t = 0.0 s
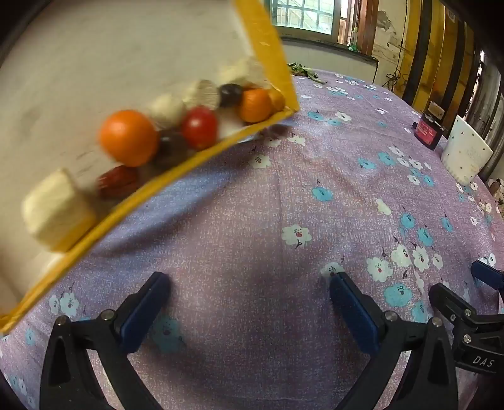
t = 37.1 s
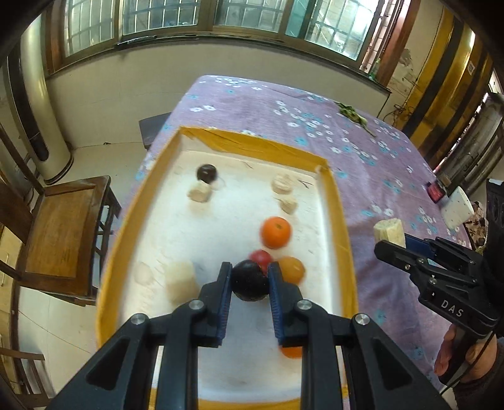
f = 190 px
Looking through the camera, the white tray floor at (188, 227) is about 8.2 in away.
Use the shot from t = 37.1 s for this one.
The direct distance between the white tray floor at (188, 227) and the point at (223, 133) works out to 5.6 in.
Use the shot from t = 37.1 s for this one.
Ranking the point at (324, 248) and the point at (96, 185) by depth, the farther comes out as the point at (96, 185).
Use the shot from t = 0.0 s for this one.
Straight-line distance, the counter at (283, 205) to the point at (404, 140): 11.1 in.
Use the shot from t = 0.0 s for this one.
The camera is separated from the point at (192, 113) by 4.8 in.
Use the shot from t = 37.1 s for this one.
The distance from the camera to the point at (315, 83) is 40.2 in.
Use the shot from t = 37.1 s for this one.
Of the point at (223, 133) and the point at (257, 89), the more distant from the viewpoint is the point at (257, 89).
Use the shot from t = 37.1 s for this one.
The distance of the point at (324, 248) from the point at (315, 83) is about 50.2 in.
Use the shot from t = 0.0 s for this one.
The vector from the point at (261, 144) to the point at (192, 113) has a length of 3.4 in.
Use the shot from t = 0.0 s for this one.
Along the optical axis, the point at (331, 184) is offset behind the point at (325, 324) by 2.5 in.
